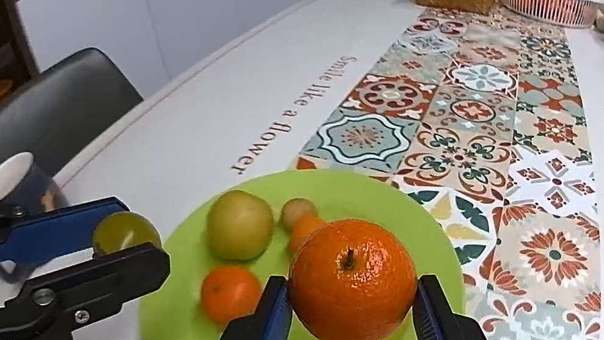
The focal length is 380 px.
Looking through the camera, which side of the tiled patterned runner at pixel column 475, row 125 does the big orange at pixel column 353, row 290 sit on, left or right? left
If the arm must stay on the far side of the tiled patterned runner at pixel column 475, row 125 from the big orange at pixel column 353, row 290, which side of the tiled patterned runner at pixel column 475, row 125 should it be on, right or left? right
